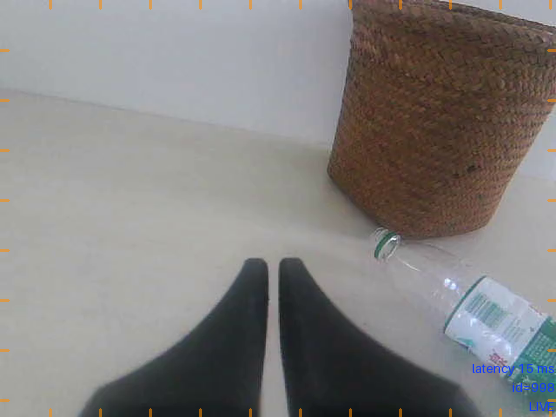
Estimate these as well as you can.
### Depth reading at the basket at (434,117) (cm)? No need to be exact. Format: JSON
{"value_cm": 41}

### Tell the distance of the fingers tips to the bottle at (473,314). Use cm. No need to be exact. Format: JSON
{"value_cm": 29}

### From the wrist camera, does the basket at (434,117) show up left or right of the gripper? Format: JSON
{"value": "right"}

